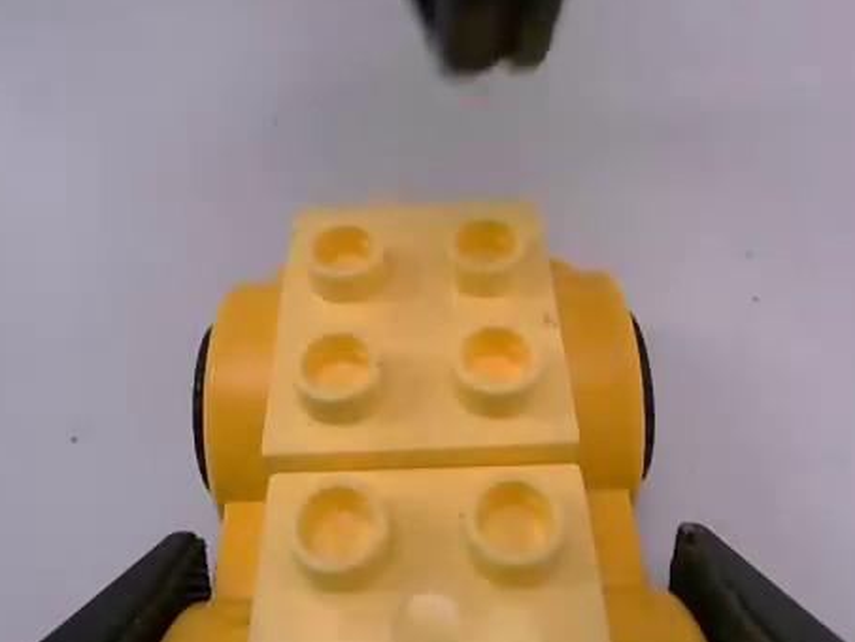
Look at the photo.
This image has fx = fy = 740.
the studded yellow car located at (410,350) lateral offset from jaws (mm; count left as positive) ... 3
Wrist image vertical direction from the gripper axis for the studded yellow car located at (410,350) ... up
